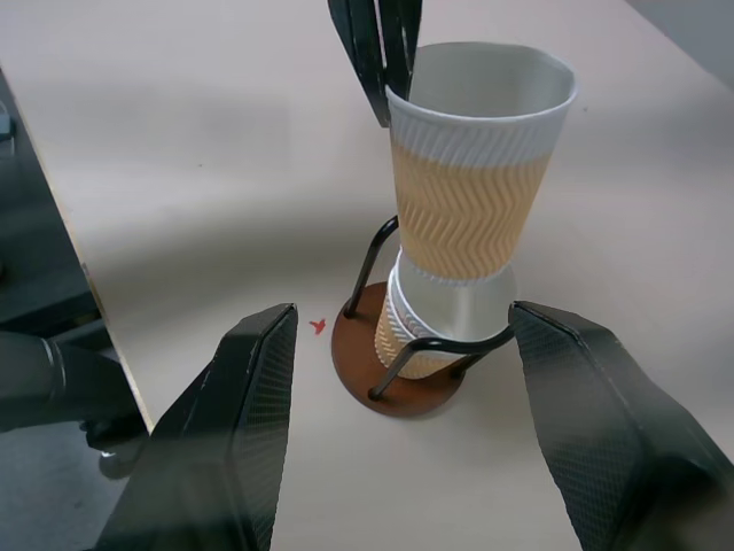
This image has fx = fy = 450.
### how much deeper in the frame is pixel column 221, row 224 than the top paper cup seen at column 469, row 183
205 mm

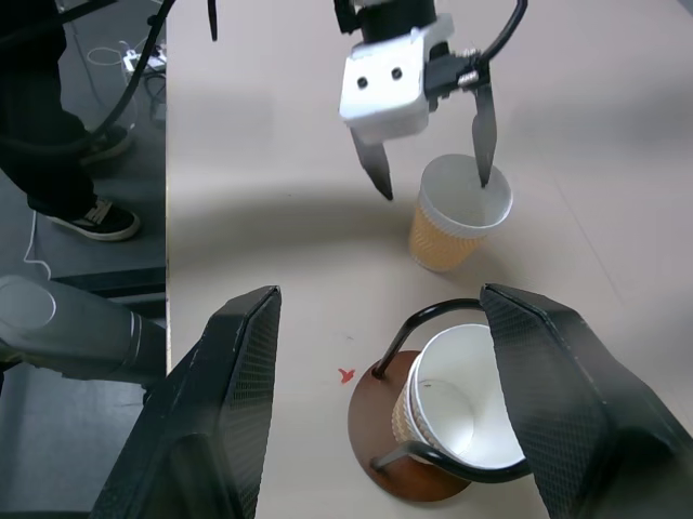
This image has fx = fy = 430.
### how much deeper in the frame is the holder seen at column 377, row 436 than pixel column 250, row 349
229 mm

